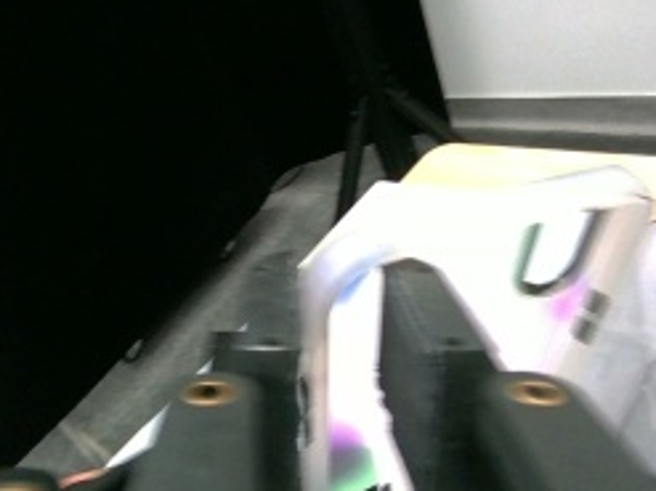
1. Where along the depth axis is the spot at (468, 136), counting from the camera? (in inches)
66.9 in.
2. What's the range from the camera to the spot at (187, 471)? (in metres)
0.056 m.
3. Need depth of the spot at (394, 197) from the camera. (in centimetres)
55.4 cm.
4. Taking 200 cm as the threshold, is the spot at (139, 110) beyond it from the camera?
Nope.
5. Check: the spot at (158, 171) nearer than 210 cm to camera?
Yep.
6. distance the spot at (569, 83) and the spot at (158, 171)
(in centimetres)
105.0 cm.
